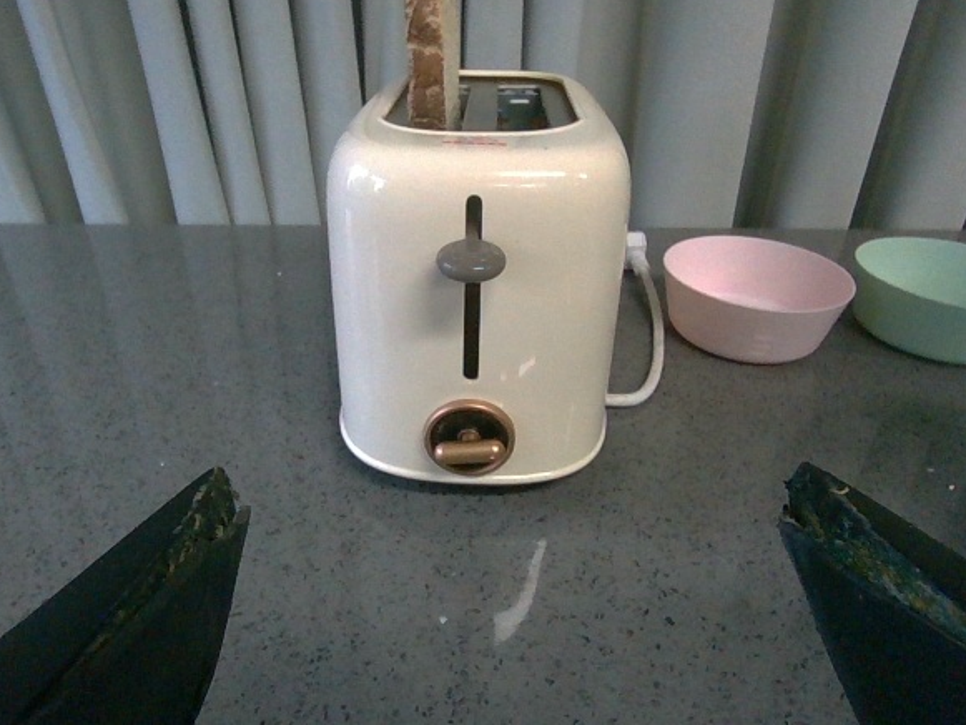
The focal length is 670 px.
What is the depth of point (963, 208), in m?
0.611
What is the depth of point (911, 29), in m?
0.540
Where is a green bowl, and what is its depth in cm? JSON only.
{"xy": [918, 326], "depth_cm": 40.8}
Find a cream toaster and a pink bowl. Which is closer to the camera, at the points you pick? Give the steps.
Cream toaster: pixel (479, 235), depth: about 24.4 cm
Pink bowl: pixel (778, 293), depth: about 46.5 cm
Comparison: 24.4 < 46.5
Answer: cream toaster
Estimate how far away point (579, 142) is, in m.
0.256
